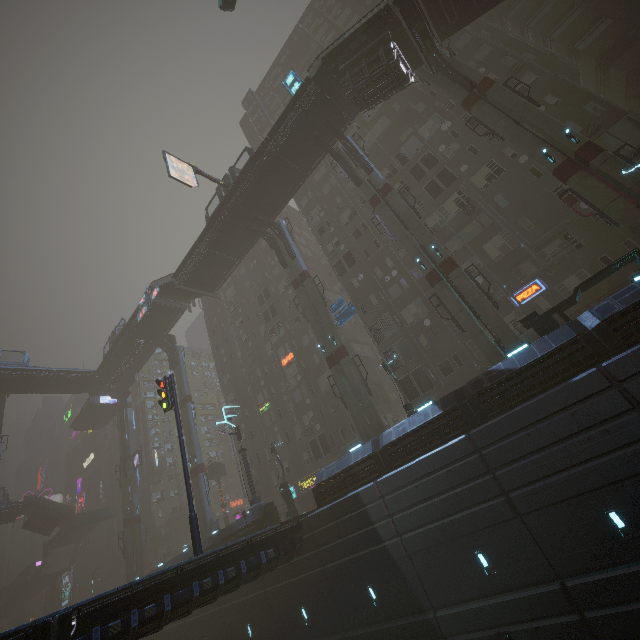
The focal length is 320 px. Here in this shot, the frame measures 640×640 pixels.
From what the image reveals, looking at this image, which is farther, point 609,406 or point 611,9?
point 611,9

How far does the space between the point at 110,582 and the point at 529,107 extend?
299ft

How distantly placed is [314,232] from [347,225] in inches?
164

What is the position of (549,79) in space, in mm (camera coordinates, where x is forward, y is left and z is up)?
(24500, -17571, 18413)

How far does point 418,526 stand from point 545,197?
2491 cm

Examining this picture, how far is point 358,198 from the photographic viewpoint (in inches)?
1473

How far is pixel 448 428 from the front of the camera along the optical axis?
1634cm

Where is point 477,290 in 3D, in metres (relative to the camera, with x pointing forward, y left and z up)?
(20.28, -9.98, 1.87)

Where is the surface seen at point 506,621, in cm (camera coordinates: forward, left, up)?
(1309, -763, -1234)

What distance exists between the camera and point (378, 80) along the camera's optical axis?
23.5 meters

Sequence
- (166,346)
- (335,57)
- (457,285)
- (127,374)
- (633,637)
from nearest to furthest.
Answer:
(633,637)
(457,285)
(335,57)
(166,346)
(127,374)

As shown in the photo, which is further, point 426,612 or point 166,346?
point 166,346

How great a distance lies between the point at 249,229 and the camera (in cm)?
3272

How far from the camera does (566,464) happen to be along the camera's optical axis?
1269 cm

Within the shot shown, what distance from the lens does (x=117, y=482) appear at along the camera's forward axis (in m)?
66.0

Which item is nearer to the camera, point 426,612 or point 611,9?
point 426,612

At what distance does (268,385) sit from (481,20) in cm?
4617

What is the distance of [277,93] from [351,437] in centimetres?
5450

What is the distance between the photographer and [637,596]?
35.8 ft

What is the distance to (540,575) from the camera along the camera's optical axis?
12805mm

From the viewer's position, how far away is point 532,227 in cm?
2503

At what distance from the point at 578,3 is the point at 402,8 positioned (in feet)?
62.0

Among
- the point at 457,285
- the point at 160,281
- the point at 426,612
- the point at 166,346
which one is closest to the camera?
the point at 426,612
